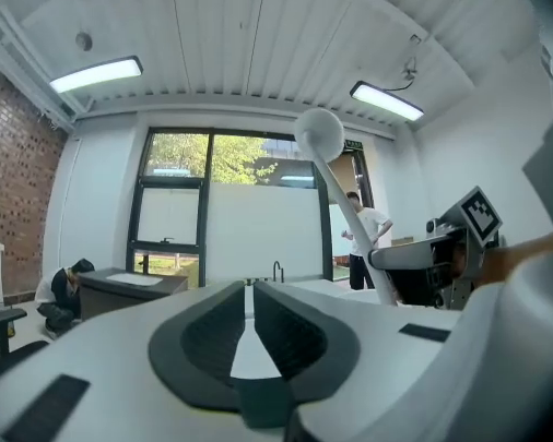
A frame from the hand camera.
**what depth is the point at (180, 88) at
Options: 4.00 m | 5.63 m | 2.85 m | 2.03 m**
2.03 m

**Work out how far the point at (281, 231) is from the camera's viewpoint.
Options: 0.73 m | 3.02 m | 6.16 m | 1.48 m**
3.02 m

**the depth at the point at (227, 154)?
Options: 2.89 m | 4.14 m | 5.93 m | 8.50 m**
2.89 m

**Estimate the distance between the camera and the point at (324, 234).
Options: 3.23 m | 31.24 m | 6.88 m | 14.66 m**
3.23 m

